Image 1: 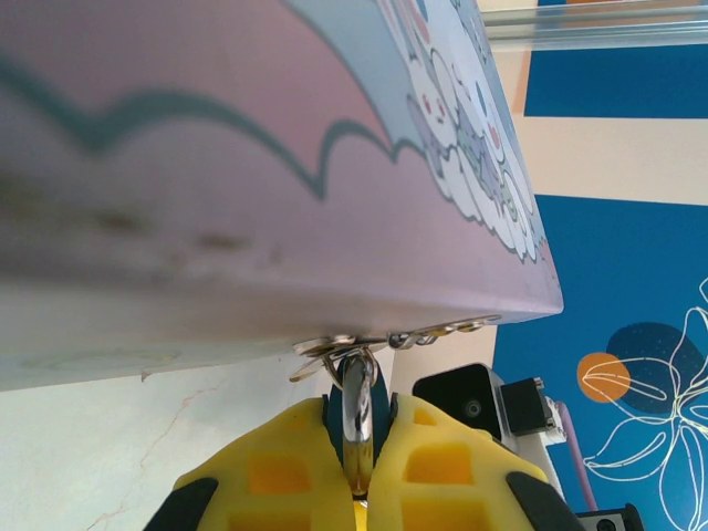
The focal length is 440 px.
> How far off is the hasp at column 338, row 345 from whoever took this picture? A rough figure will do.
Estimated at 9 cm.
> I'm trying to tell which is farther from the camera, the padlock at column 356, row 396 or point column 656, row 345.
My answer is point column 656, row 345.
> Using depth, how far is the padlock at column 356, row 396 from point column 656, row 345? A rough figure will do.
roughly 59 cm
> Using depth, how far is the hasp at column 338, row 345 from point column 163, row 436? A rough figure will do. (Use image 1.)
Estimated: 13 cm.
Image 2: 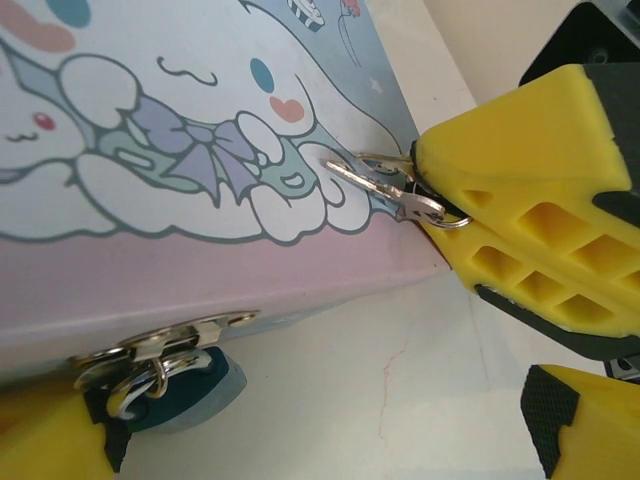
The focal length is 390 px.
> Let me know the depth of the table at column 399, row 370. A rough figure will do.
Roughly 19 cm.
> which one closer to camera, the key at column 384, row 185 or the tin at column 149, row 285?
The tin is nearer.
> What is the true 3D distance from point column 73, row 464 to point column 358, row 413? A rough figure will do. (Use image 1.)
I get 12 cm.
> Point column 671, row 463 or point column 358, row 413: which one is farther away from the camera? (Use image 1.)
The farther one is point column 671, row 463.
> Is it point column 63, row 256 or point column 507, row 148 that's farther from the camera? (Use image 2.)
I'd go with point column 507, row 148.
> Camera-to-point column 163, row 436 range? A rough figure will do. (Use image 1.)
Its depth is about 18 cm.
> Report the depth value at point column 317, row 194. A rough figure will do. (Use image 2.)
It's roughly 8 cm from the lens.
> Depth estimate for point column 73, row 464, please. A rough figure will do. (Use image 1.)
About 14 cm from the camera.
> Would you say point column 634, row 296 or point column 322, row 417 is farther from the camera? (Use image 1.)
Probably point column 634, row 296.
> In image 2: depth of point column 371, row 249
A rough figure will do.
That's 8 cm.
